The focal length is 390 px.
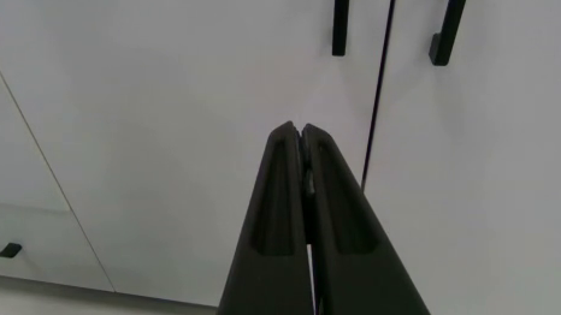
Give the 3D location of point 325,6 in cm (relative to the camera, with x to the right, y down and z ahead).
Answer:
(3.5, -11.8, 30.5)

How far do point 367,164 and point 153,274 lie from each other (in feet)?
1.28

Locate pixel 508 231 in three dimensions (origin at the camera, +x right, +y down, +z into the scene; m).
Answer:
(0.249, 0.081, 0.436)

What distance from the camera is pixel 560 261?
0.46 meters

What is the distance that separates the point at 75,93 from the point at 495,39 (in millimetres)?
389

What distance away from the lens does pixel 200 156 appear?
0.43 meters

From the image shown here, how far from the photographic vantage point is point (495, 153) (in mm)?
372

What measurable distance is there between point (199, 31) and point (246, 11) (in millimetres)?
47

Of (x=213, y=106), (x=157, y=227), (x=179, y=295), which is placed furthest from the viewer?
(x=179, y=295)

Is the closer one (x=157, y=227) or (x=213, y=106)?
(x=213, y=106)

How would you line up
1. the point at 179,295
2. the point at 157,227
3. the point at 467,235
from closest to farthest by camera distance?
1. the point at 467,235
2. the point at 157,227
3. the point at 179,295

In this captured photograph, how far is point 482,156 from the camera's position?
0.38 meters

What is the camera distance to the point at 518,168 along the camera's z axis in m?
0.38

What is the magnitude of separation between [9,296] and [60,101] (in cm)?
57.9

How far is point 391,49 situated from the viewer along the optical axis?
32.2 centimetres

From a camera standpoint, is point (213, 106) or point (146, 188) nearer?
point (213, 106)

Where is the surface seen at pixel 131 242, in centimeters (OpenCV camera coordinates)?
(-21.2, 12.1, 56.0)

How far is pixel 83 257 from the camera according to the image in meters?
0.61

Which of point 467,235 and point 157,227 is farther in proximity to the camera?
point 157,227

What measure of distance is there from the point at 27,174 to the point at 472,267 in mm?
568

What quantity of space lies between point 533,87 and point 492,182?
108 mm

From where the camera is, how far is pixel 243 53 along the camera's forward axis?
0.34 metres

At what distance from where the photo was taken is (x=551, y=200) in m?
0.40
